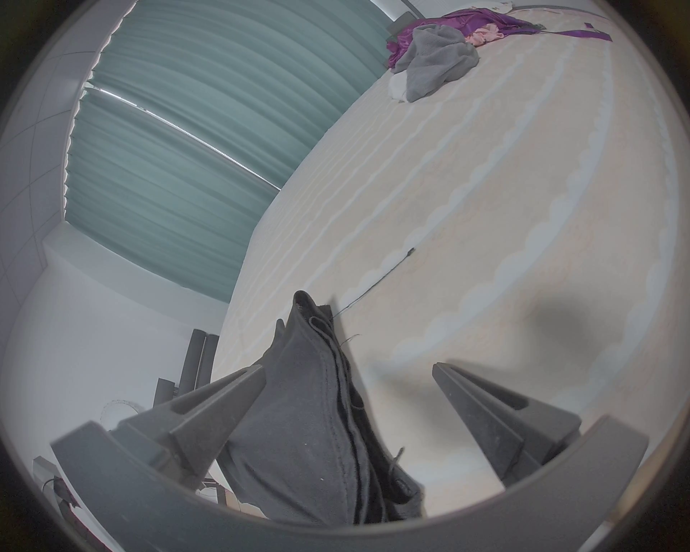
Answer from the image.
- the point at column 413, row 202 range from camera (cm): 17
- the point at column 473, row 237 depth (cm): 11
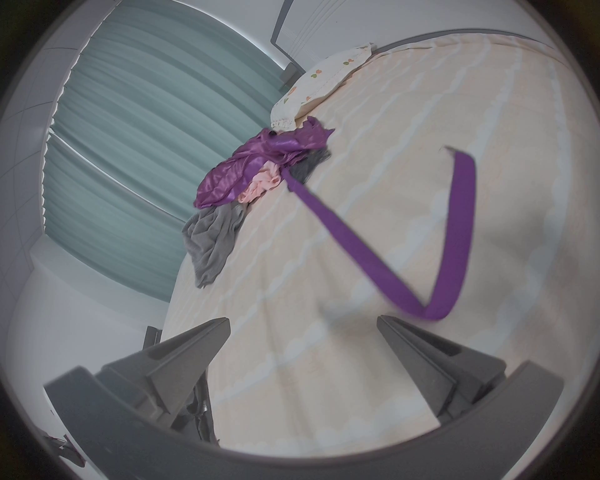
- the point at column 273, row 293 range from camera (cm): 18
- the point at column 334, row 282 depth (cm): 13
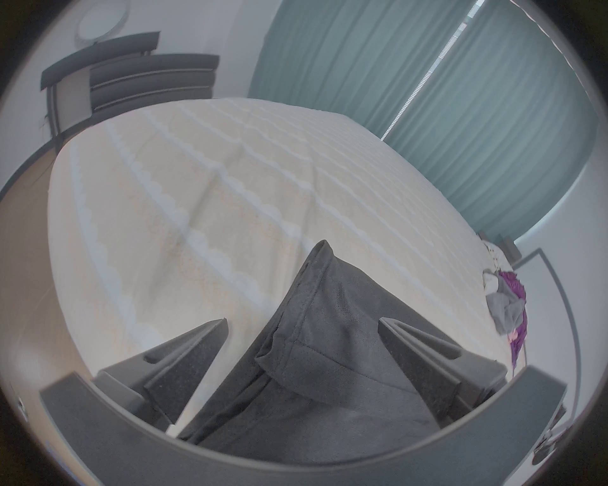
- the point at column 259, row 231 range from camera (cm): 16
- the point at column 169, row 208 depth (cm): 12
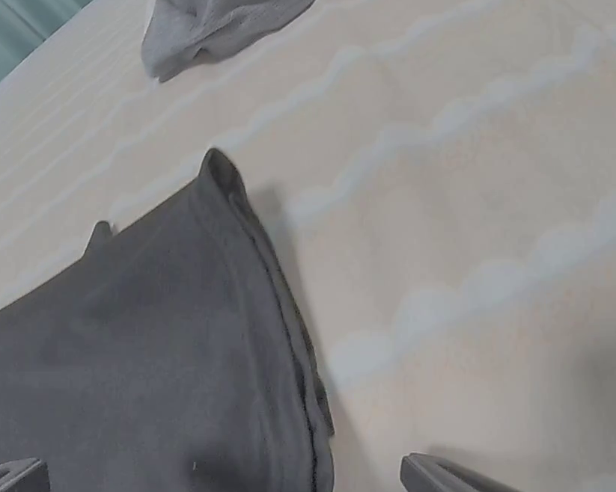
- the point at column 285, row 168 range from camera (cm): 20
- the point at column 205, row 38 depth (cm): 28
